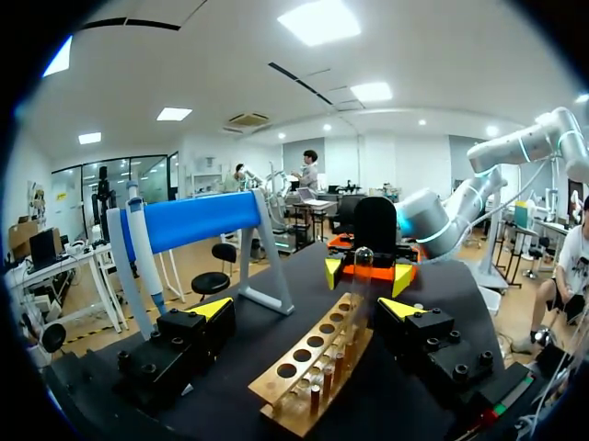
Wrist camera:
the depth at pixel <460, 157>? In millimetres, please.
Close to 3608 millimetres.
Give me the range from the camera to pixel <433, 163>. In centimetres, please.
The depth is 406.8 centimetres.
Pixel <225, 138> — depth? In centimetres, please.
Estimated at 463.2 centimetres.
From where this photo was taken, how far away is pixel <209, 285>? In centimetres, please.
126.9 centimetres from the camera.
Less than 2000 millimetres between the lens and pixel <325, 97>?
Nope.
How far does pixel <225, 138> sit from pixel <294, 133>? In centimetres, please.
Somewhere around 194.1 centimetres.
